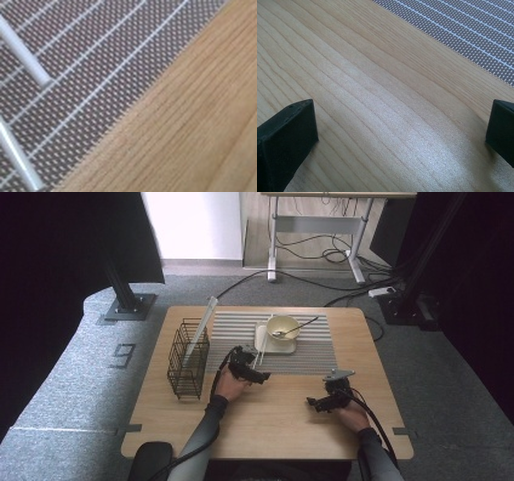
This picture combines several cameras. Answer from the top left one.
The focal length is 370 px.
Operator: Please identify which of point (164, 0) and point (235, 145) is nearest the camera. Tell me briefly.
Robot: Point (235, 145), by the look of it.
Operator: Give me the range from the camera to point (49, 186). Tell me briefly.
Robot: Depth: 11 centimetres.
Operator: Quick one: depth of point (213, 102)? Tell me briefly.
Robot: Close to 15 centimetres.
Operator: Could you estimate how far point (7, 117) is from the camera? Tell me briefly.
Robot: 12 centimetres or so.
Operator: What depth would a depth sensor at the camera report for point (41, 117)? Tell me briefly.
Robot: 12 centimetres, roughly.
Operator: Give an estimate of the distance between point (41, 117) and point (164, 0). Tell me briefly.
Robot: 8 centimetres or so.
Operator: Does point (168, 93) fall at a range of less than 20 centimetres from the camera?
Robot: yes
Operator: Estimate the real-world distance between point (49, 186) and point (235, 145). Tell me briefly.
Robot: Just about 7 centimetres.
